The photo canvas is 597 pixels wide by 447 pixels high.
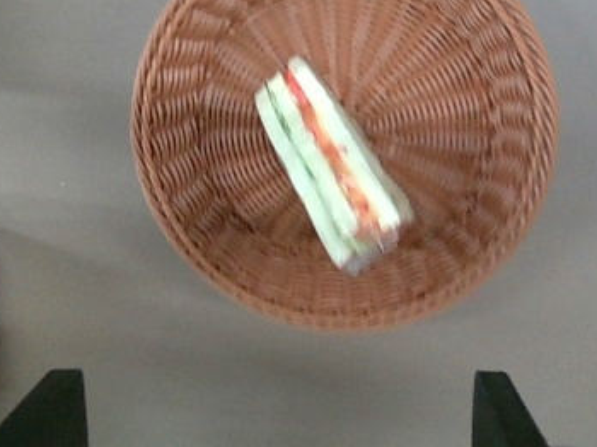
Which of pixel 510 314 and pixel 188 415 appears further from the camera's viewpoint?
pixel 188 415

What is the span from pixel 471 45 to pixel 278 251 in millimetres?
215

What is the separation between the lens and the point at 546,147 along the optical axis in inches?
17.28

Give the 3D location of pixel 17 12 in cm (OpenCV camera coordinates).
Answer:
(-21.1, -15.9, 49.8)

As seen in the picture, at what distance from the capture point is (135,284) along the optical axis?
564 millimetres

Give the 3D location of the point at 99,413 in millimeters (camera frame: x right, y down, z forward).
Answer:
(-175, 167, 609)

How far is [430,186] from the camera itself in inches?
19.64

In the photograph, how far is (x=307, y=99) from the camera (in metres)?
0.442

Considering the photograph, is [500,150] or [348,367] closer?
[500,150]

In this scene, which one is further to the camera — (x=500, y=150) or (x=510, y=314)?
(x=510, y=314)

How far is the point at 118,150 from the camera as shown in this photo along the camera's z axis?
0.526 m

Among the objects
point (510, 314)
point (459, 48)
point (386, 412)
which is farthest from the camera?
point (386, 412)

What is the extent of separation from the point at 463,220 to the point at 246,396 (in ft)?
0.807

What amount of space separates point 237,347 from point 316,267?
0.110 metres

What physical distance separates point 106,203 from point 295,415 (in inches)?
9.57

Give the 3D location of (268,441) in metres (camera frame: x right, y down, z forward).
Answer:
(-0.025, 0.191, 0.603)

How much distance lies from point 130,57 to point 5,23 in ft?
0.320

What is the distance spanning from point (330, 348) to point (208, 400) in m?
0.118

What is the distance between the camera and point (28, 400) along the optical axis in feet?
0.450

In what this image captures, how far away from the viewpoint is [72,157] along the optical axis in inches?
20.95

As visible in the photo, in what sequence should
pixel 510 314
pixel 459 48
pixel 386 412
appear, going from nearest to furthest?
pixel 459 48 < pixel 510 314 < pixel 386 412

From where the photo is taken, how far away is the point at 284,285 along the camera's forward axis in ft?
1.680

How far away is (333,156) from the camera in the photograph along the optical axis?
42.0 centimetres
